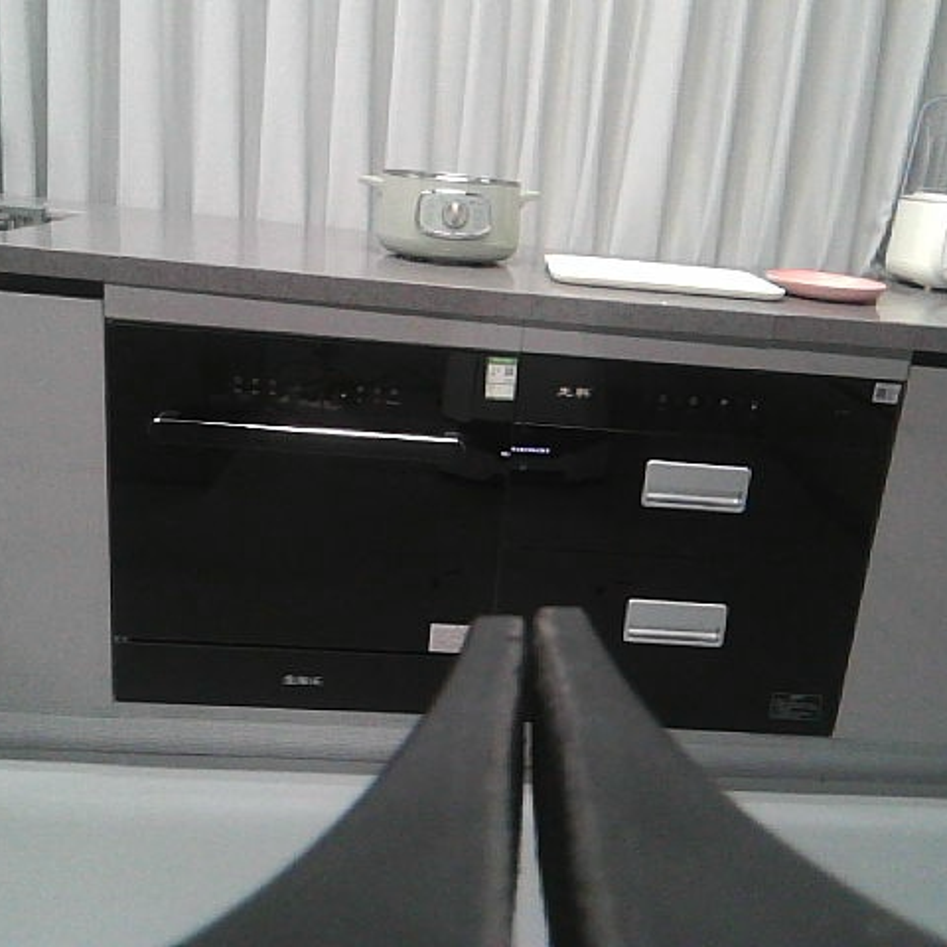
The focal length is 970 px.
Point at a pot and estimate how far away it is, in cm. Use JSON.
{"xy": [454, 218], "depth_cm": 154.2}
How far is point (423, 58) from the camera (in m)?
1.91
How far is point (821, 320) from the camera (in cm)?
143.2
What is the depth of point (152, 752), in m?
1.61
